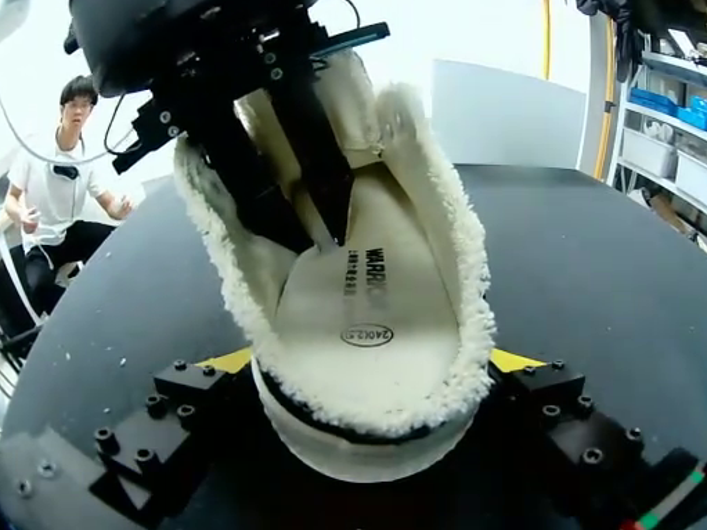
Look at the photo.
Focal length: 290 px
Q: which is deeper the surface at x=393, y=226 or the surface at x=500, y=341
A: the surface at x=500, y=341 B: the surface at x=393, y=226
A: B
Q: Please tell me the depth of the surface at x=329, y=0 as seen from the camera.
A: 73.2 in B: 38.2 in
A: B
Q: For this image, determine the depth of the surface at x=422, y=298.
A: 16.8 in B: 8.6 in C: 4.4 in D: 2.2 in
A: C
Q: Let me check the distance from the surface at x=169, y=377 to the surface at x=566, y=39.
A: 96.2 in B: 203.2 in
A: A
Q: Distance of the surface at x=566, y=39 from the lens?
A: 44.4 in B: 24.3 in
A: A
